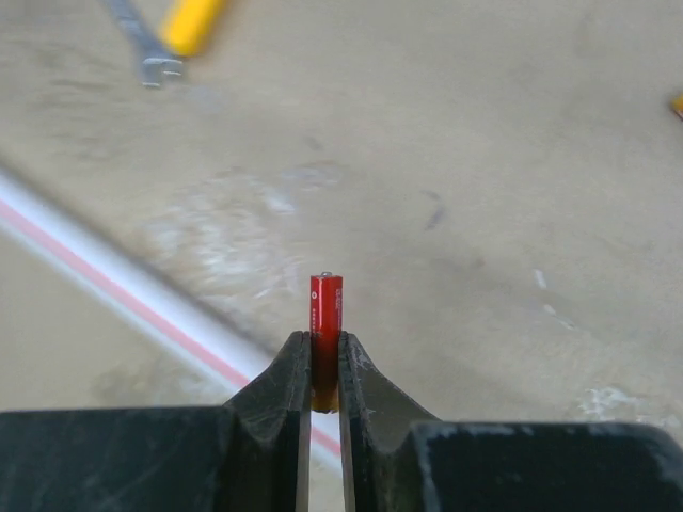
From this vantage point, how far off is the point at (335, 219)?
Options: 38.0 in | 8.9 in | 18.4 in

8.9 in

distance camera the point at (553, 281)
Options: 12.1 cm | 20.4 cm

20.4 cm

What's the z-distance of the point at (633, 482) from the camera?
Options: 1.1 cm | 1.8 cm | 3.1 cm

3.1 cm

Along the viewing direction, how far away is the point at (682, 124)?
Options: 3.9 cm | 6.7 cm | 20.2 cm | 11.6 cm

20.2 cm

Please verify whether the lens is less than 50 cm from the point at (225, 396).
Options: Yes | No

Yes

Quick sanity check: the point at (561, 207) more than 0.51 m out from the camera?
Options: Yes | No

No

